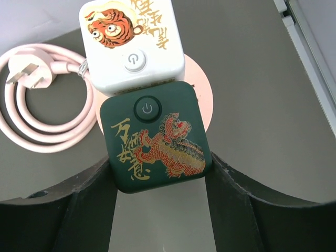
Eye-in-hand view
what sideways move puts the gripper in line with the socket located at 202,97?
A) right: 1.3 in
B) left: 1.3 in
A
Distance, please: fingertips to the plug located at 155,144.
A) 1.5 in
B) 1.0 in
A
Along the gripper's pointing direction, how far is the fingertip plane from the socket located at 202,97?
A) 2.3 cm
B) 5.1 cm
B
